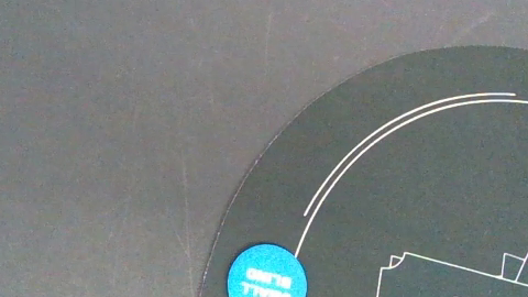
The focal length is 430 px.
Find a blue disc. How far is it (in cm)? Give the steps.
Location: (266, 276)
Endpoints: (228, 285), (306, 285)
Size in pixels = 306 − 228 = 78 px
Real size ≈ 4.7 cm
Depth = focal length × real size ÷ size in pixels = 430 × 4.7 ÷ 78 = 25.9 cm
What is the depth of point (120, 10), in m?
0.31
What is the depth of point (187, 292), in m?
0.26
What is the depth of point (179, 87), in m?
0.30
